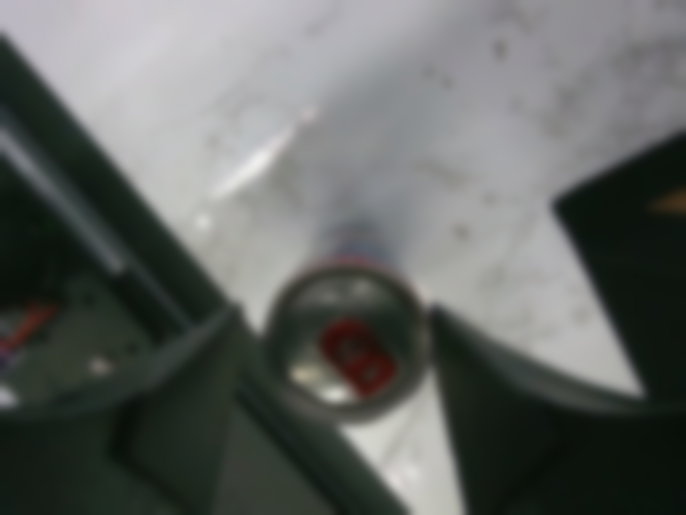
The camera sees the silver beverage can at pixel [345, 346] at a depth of 0.13 m.
